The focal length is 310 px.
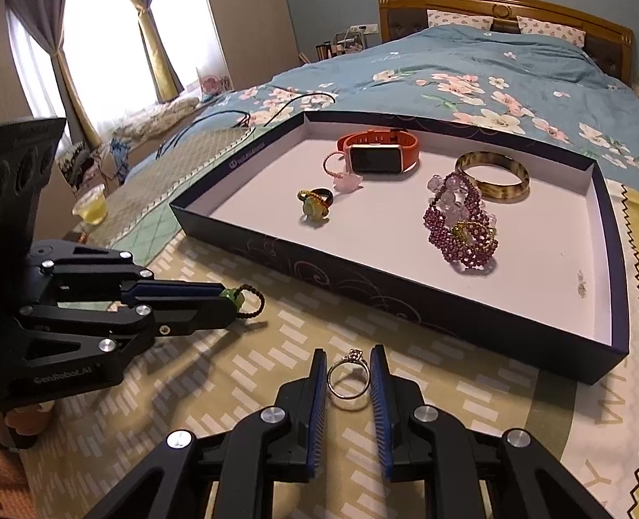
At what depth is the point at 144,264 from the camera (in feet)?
0.754

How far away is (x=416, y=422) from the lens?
0.071 metres

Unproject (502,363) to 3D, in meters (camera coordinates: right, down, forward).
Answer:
(0.082, 0.046, 0.114)

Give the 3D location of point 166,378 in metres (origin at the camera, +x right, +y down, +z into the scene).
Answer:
(-0.088, 0.065, 0.147)

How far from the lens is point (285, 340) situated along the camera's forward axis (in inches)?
5.93

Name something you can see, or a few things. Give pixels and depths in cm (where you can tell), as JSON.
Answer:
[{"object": "silver ring", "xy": [348, 379]}, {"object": "navy tray", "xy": [610, 257]}, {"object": "patterned blanket", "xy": [518, 398], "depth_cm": 10.0}]

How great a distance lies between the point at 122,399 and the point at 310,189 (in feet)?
0.677

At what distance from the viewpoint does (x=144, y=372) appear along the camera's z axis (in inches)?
6.01

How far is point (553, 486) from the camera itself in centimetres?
3.9

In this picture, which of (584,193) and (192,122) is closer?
(584,193)

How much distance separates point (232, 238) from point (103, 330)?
0.103 m

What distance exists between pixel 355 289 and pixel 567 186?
8.14 inches

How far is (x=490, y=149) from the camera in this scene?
0.726ft

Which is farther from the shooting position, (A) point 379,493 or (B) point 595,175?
(B) point 595,175

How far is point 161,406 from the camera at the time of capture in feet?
0.443

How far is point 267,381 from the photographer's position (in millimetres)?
136

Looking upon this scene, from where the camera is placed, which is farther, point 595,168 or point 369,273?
point 595,168

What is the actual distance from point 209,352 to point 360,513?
0.112 meters
